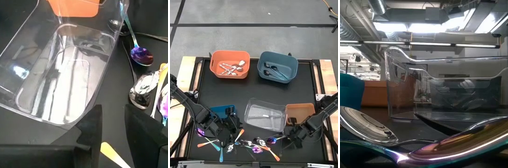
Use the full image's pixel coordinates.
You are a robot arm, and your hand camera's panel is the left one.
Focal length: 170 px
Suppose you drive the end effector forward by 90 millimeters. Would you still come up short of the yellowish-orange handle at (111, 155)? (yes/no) yes
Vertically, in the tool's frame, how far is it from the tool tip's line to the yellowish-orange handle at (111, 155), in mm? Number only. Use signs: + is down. 163
